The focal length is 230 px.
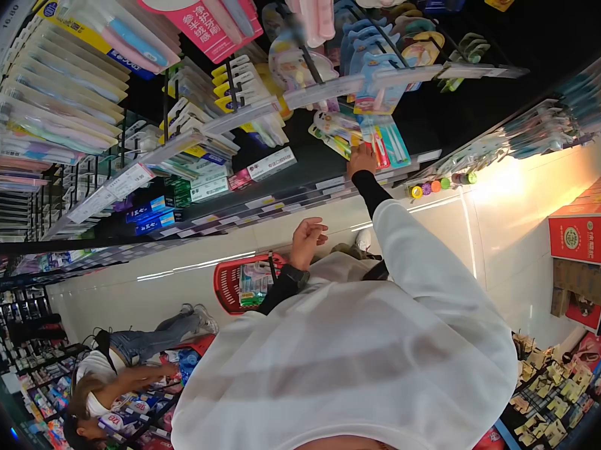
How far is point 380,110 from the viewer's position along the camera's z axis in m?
0.424

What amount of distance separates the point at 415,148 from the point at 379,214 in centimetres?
40.2

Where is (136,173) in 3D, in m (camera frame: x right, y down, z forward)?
(-0.253, -0.077, 0.285)

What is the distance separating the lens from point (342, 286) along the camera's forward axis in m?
0.414

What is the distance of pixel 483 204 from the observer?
146.2 cm

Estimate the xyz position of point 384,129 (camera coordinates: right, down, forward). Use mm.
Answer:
(278, -312, 676)

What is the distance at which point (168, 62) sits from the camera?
0.207 metres

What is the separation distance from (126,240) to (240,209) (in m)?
0.591

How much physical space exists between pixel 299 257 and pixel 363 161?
315 millimetres

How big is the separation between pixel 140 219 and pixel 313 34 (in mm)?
861

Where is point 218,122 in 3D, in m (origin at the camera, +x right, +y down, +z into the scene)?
(-0.099, -0.124, 0.250)

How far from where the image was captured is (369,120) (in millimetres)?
674

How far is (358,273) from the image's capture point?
0.509 metres

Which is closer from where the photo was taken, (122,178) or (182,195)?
(122,178)

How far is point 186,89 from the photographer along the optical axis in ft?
1.115

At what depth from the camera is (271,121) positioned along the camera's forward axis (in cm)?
37.9

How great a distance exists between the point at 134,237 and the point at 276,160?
2.292ft

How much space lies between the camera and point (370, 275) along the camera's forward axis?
49.1 cm

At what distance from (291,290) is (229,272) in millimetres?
964
